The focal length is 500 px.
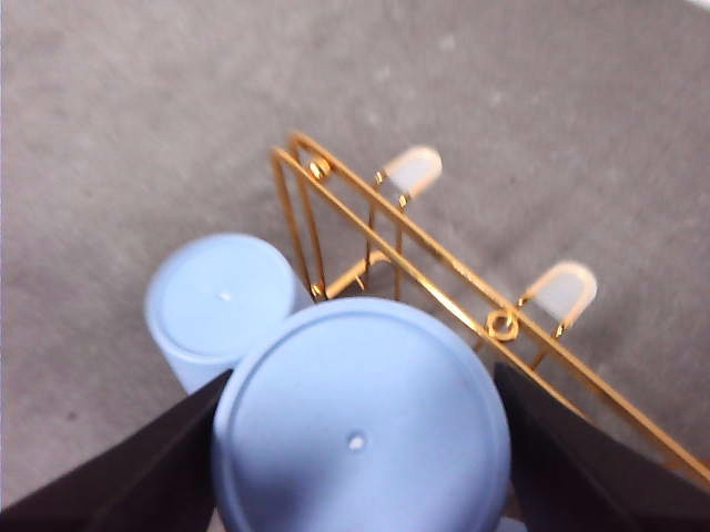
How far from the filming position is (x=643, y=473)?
0.250ft

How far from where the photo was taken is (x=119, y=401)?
1.059 ft

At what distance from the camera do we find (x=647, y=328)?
32.7 cm

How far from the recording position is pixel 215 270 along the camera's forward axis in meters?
0.183

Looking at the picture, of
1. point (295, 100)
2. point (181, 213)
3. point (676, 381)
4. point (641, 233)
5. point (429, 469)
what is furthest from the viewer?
point (295, 100)

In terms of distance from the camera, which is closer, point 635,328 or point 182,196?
point 635,328

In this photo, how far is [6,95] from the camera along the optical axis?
17.98 inches

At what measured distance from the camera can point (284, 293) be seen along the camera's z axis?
178 mm

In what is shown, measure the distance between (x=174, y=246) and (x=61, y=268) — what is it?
8.3 centimetres

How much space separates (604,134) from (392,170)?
0.852ft

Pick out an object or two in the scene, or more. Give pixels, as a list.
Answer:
- rack [444, 267]

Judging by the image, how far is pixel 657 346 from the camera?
321mm

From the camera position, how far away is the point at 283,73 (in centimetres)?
45.3

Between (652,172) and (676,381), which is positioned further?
(652,172)

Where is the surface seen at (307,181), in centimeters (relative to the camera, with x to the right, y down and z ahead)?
(-2.1, -3.2, 19.1)

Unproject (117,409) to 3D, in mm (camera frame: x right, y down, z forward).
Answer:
(-157, 93, 321)

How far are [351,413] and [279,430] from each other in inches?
0.55

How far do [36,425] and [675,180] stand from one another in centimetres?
47.6
